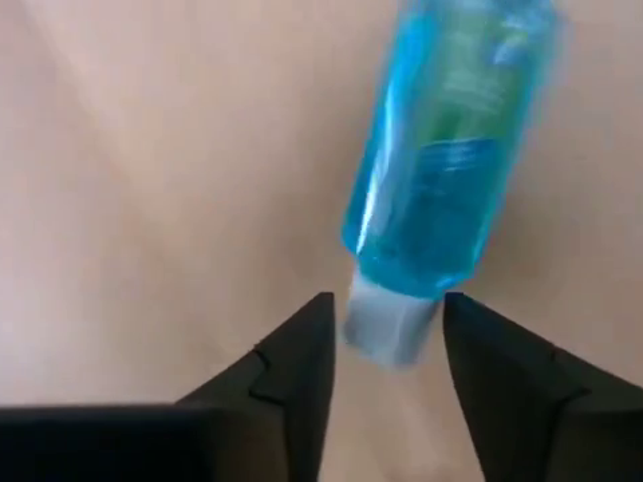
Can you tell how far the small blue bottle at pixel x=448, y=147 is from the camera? around 8.7cm
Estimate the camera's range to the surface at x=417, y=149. around 8.8cm
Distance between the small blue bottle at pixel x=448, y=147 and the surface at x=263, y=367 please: around 5.5cm
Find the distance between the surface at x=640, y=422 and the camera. around 4.2cm
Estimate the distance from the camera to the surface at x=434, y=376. around 12.7cm
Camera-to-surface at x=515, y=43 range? around 8.2cm
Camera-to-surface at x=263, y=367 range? around 6.8cm
